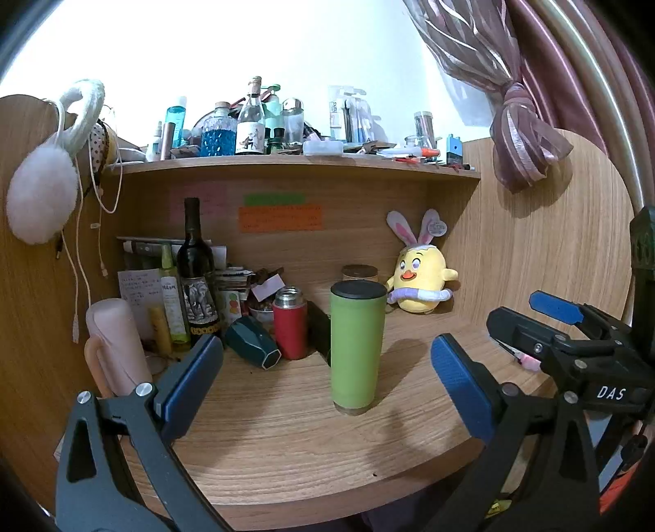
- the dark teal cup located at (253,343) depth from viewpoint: 39.9 centimetres
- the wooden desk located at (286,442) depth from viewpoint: 25.1 centimetres
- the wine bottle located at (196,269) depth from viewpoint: 38.8 centimetres
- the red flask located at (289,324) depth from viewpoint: 41.9 centimetres
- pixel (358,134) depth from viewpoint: 56.4 centimetres
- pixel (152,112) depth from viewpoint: 43.8 centimetres
